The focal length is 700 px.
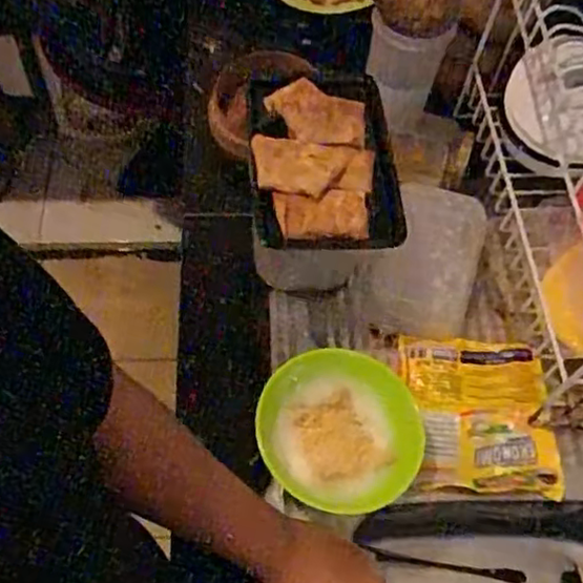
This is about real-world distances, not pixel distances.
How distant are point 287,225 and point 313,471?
233 millimetres

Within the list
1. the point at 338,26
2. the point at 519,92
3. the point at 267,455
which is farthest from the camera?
the point at 338,26

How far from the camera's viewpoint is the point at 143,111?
0.91 meters

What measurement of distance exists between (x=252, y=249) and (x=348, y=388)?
20.5 centimetres

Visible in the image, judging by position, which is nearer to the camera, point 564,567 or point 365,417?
point 365,417

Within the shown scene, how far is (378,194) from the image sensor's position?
66.8 centimetres

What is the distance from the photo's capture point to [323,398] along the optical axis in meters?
0.69

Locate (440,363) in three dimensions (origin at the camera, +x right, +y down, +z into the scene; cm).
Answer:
(15.7, 7.7, 74.8)

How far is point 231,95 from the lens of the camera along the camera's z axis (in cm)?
88.5

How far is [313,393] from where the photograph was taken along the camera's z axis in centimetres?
68.5

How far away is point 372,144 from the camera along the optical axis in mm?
706

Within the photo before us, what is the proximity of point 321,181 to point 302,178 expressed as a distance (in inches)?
0.73

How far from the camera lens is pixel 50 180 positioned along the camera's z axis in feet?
3.12

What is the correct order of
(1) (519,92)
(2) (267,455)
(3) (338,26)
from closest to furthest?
(2) (267,455), (1) (519,92), (3) (338,26)

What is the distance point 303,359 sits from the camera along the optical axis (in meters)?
0.68

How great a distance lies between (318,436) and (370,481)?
0.215 ft

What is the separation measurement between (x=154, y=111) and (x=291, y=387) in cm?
43.7

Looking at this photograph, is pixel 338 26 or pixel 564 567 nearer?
pixel 564 567

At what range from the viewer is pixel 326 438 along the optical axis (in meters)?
0.68

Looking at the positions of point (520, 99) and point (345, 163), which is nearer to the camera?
point (345, 163)

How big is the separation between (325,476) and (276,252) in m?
0.26

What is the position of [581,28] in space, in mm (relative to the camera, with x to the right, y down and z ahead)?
(279, -254, 698)

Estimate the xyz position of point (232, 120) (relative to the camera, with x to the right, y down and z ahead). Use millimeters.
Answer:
(-75, -216, 881)
